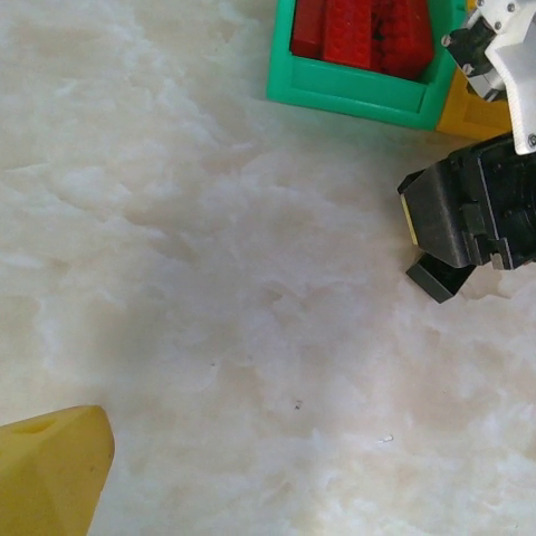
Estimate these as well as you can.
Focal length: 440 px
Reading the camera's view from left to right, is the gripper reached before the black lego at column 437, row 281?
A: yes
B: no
A
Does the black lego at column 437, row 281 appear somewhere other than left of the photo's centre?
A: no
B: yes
B
